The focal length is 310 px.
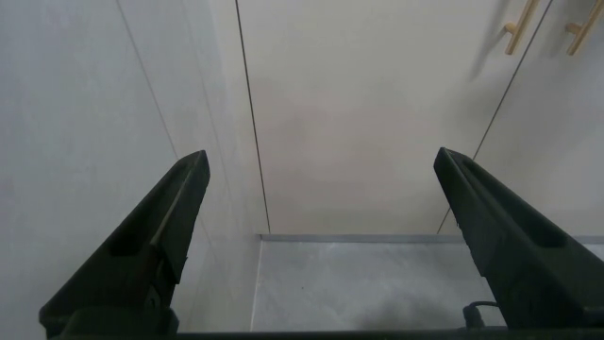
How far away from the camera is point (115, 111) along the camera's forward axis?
0.619ft

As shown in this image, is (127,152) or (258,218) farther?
(258,218)

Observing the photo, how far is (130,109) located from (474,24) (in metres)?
0.42

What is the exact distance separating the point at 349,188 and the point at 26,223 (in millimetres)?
534

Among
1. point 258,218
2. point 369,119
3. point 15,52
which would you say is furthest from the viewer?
point 258,218

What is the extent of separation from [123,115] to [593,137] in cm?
70.8

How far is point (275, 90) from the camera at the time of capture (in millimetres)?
462

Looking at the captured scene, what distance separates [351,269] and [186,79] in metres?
0.63

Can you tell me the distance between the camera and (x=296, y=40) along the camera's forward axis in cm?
41.2

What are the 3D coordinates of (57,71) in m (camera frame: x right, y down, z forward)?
(-0.115, -0.049, 0.144)

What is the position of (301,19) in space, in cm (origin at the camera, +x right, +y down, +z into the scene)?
(0.2, -19.9, 39.3)

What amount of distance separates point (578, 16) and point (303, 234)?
0.60 m

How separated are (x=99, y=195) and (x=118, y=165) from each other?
1.00 inches

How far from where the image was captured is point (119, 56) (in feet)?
0.63

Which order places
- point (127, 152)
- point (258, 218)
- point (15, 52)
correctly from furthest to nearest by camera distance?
point (258, 218), point (127, 152), point (15, 52)

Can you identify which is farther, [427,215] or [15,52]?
[427,215]

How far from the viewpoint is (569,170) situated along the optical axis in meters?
0.58

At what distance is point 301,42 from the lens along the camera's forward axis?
414 mm

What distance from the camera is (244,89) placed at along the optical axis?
460mm

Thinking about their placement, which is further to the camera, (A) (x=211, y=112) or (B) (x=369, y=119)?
(B) (x=369, y=119)

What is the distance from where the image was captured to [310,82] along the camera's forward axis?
0.46 m

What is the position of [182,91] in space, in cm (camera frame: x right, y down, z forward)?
(-11.2, -7.9, 29.0)

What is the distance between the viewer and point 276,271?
2.522 ft
